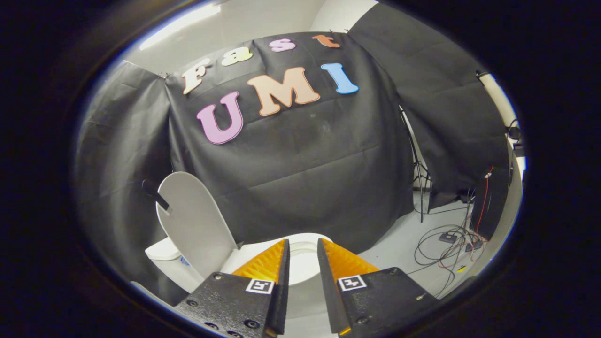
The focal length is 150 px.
Q: Tell me the distance from the viewpoint to the light stand at [416, 164]. Roughly is fine. Answer in a sentence.
A: I'd estimate 0.77 m.
Q: What's the z-distance of the spot at pixel [324, 220] from the camera? Roughly is fine. Answer in a sentence.
A: I'd say 0.72 m.
Q: Give the depth of the spot at pixel [207, 111] relative to the camera. Roughly is fine. Tell me briefly.
A: Estimated at 0.69 m.
